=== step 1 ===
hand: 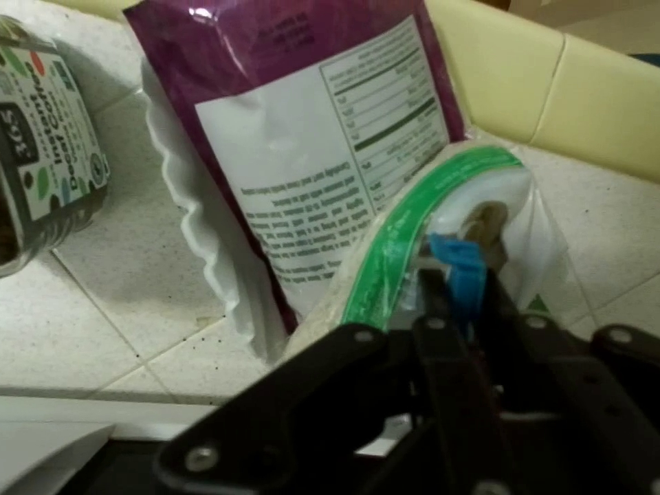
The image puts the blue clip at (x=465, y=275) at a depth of 14.6 centimeters.
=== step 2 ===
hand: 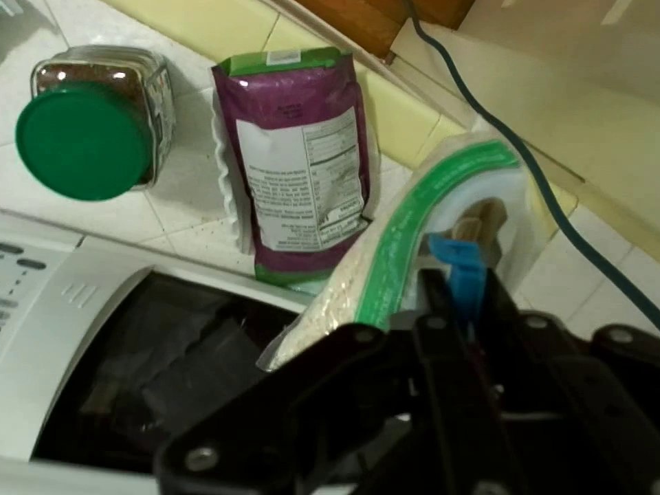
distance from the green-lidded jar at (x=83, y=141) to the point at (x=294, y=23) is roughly 18.1 centimeters
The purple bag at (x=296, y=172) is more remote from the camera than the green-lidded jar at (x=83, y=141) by 9.1 centimeters.
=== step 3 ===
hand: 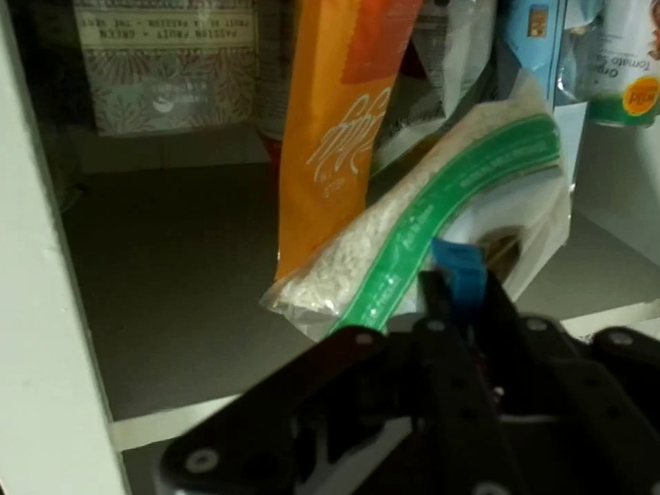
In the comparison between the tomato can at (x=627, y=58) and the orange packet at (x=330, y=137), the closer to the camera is the orange packet.
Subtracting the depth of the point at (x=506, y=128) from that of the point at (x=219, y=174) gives 31.9 centimeters.
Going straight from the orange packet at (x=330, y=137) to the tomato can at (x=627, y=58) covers 25.3 centimeters.
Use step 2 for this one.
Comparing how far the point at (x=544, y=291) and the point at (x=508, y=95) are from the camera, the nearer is the point at (x=544, y=291).
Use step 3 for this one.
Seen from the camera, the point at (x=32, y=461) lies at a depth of 23.1 centimeters.
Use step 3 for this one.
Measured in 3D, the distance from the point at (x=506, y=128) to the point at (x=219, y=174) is 36.3 centimeters.
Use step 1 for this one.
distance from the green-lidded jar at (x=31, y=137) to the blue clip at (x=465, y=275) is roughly 14.2 centimeters
